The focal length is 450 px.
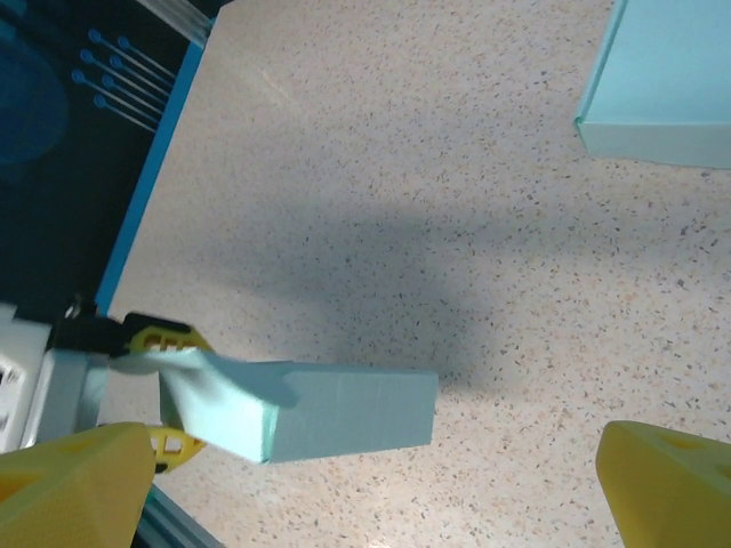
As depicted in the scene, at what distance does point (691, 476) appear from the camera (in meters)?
0.068

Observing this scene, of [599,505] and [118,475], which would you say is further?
[599,505]

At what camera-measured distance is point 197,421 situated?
24.3 cm

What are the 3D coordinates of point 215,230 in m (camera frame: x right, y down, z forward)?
(-0.192, -0.062, 0.565)

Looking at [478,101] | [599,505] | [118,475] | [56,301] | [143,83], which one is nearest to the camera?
[118,475]

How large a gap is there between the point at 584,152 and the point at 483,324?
0.139 metres

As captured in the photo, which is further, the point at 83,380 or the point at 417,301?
the point at 417,301

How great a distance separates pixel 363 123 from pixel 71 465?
16.90 inches

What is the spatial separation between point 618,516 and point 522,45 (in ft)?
1.232

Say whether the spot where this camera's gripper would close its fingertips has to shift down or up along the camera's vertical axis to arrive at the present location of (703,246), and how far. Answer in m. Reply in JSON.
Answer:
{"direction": "up", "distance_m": 0.053}

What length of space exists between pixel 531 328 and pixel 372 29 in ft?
1.247

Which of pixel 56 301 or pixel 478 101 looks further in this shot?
pixel 56 301

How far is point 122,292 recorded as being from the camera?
2.205 ft

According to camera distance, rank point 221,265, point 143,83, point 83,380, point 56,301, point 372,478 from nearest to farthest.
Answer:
point 83,380, point 372,478, point 221,265, point 56,301, point 143,83

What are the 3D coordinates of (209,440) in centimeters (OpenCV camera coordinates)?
(-8.1, 8.3, 23.0)

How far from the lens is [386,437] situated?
0.228m

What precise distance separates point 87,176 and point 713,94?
2.658 feet

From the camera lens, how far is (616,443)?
8.8cm

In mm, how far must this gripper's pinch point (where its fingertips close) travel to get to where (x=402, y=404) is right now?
147

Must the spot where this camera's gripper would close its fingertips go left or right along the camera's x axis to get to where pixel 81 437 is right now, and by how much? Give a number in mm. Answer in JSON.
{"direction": "left", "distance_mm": 55}

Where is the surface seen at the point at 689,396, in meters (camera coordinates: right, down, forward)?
(0.172, 0.063, 0.236)

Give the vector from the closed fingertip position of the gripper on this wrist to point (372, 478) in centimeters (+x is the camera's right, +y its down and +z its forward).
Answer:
(0.3, 11.5, 23.9)

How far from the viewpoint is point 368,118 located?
1.489 ft

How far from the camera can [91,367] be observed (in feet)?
0.625

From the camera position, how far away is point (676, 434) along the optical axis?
0.270 feet

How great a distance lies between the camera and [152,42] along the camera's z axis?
30.70 inches

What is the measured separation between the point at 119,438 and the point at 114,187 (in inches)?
31.41
